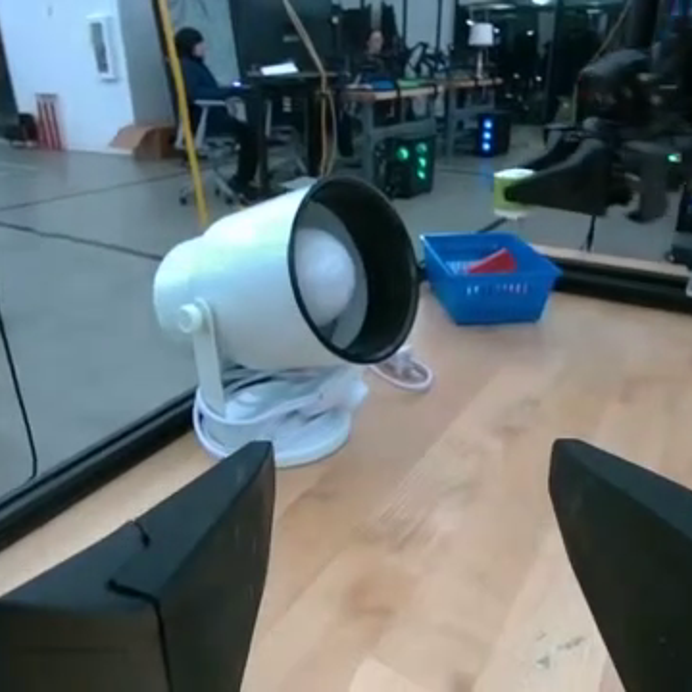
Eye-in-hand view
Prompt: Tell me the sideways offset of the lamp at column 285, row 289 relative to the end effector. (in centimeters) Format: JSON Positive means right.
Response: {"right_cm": -4.6}

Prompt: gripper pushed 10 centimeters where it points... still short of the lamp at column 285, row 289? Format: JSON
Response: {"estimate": true}

